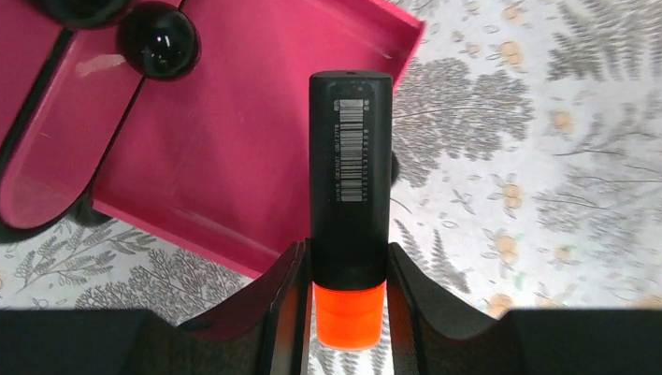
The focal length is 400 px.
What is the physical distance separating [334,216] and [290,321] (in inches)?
2.03

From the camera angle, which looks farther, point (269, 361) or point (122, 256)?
point (122, 256)

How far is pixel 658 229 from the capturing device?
0.271 meters

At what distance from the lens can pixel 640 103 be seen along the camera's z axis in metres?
0.270

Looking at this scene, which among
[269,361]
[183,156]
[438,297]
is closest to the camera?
[269,361]

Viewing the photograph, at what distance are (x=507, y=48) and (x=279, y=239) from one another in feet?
0.650

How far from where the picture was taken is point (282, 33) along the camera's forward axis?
0.822 ft

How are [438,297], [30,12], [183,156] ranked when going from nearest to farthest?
1. [438,297]
2. [30,12]
3. [183,156]

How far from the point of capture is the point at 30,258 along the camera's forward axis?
0.258m

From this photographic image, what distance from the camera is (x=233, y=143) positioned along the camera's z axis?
0.822ft

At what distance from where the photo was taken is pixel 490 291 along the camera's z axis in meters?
0.268

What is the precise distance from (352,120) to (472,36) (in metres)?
0.188

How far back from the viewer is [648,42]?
0.883 feet

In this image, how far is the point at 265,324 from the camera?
7.4 cm

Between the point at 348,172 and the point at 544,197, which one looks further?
the point at 544,197

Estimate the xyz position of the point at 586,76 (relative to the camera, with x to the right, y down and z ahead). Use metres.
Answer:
(0.178, -0.077, 0.268)

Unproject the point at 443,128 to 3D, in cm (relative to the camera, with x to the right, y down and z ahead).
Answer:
(7.6, -3.9, 26.6)

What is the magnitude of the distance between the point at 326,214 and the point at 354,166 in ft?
0.059

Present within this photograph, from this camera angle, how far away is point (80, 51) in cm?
14.5

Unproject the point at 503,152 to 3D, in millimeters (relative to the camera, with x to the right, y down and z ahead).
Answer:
(118, -24, 267)

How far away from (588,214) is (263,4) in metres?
0.258

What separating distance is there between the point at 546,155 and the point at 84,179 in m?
0.273

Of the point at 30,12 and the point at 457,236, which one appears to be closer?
the point at 30,12
